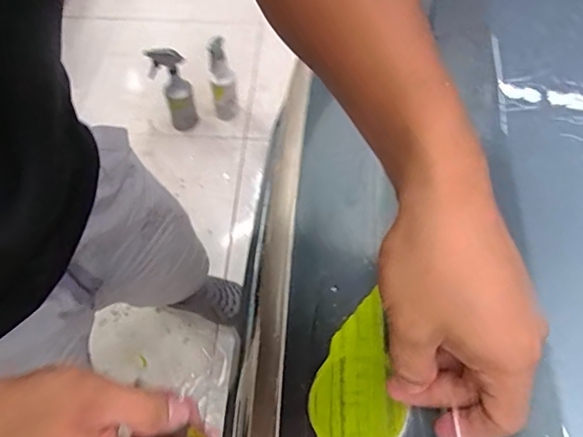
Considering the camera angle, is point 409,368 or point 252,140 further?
point 252,140

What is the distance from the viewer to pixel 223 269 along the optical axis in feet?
4.641

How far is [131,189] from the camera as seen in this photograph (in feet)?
2.049

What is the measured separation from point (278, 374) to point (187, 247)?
0.431 m

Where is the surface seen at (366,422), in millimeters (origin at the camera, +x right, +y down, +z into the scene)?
(46, 126, 303)

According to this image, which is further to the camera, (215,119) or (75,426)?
(215,119)

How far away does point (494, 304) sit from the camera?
0.723 feet

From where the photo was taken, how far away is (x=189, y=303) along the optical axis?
124.9 cm

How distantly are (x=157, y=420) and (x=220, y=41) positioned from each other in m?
1.401

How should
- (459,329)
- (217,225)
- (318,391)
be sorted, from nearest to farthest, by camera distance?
1. (459,329)
2. (318,391)
3. (217,225)

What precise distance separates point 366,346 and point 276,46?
152.8 cm

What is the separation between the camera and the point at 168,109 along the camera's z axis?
5.220 feet

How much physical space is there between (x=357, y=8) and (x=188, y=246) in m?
0.563

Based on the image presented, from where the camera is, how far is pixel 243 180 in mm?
1548

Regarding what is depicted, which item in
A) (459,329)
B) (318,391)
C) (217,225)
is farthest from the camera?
(217,225)

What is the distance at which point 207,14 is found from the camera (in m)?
1.759

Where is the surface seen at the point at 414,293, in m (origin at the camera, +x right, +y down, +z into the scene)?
(0.057, 0.035, 0.230)

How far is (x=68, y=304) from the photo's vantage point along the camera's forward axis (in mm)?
540

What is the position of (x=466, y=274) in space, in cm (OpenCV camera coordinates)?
(7.7, 2.5, 22.0)

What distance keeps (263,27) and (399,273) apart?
166.0 centimetres

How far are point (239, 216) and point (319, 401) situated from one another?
1210mm

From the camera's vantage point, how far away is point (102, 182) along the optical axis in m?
0.568
